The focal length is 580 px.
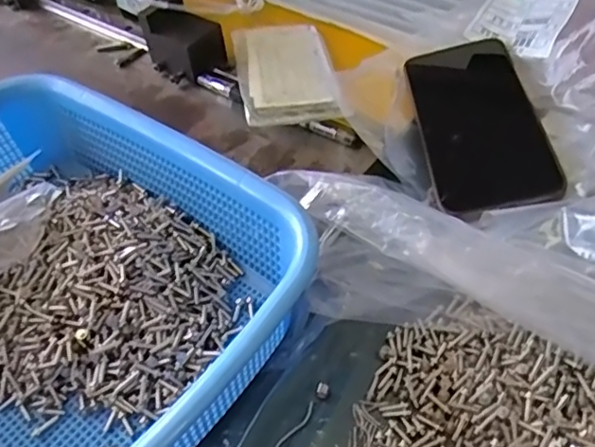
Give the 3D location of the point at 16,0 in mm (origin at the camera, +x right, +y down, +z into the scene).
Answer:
(-280, -222, 580)

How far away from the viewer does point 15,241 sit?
14.26 inches

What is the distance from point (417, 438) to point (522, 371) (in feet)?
0.21

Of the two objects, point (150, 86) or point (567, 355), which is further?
point (150, 86)

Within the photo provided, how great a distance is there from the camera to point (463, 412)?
0.29 m

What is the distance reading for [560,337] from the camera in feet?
1.01

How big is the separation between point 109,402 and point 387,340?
0.16m

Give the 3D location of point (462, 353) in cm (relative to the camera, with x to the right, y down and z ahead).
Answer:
(8.9, 7.0, 31.5)

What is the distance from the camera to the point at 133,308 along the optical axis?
334 mm

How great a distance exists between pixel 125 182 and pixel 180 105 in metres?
0.09

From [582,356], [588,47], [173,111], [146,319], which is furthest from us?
[173,111]

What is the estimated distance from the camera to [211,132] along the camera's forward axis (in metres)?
0.44

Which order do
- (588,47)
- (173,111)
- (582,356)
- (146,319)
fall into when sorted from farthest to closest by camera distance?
1. (173,111)
2. (588,47)
3. (146,319)
4. (582,356)

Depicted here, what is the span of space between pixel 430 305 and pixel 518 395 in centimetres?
6.9

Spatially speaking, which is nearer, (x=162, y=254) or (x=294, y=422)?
(x=294, y=422)

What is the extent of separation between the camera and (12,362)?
1.105 feet

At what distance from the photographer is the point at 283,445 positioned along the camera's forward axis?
300 mm

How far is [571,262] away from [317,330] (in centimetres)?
14.6

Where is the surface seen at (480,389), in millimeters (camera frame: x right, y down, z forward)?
(94, 85, 298)

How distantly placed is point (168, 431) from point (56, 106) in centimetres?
26.7

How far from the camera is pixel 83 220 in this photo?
14.59 inches

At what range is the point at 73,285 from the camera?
0.34 meters

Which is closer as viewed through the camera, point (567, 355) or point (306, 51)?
point (567, 355)
